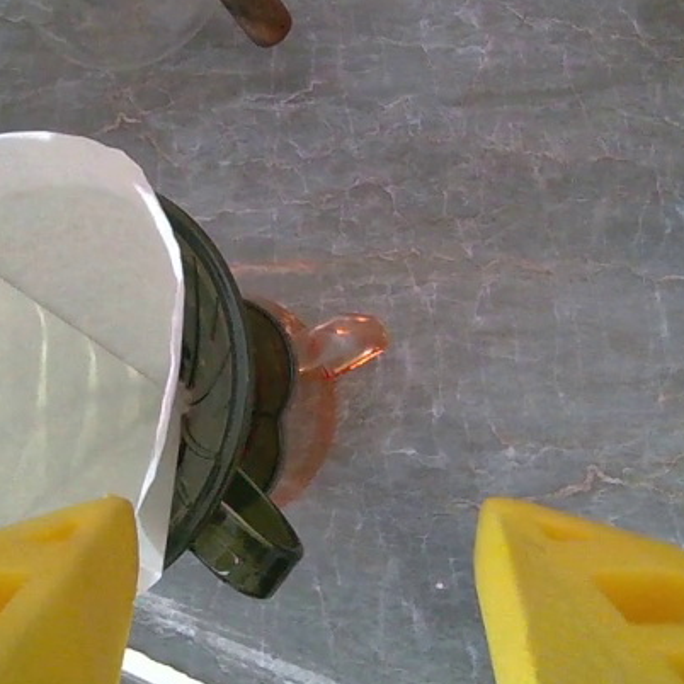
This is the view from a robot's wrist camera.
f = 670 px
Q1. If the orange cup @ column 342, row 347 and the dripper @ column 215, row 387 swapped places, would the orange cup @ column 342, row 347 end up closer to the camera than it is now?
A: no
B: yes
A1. B: yes

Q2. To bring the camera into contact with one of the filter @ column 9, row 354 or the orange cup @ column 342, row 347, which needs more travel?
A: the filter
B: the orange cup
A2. B: the orange cup

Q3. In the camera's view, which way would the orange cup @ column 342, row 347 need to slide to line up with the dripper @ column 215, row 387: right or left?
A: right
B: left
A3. B: left

